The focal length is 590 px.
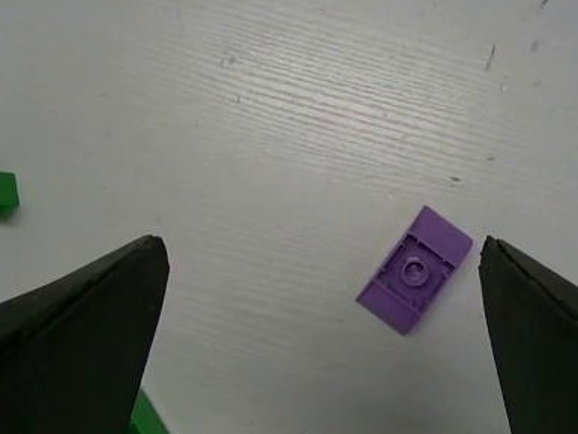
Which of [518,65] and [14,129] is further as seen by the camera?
[14,129]

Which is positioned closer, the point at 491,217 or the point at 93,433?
the point at 93,433

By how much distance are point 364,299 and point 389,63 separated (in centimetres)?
12.8

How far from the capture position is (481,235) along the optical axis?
307mm

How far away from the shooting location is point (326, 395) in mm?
322

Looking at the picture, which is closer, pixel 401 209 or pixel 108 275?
pixel 108 275

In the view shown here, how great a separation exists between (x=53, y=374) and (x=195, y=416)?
250 mm

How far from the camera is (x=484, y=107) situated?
12.04 inches

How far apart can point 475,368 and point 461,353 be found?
11mm

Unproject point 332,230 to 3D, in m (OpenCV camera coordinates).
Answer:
(0.024, 0.007, 0.320)

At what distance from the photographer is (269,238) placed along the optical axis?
0.326 m

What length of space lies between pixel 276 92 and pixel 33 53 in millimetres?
145

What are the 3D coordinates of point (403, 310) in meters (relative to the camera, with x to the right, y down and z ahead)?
(0.059, 0.048, 0.302)

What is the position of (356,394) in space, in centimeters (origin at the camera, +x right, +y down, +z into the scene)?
(3.7, 9.5, 31.9)

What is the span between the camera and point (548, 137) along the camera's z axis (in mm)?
300

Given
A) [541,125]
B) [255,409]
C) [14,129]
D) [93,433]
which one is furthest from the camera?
[14,129]

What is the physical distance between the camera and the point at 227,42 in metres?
0.330

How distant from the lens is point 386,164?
1.033 feet

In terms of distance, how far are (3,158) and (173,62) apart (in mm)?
113

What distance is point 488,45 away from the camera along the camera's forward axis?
0.305 m

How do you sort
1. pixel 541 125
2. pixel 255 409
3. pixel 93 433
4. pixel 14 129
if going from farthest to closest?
1. pixel 14 129
2. pixel 255 409
3. pixel 541 125
4. pixel 93 433

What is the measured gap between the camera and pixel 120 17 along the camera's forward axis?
1.115ft

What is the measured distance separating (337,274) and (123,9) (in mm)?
193
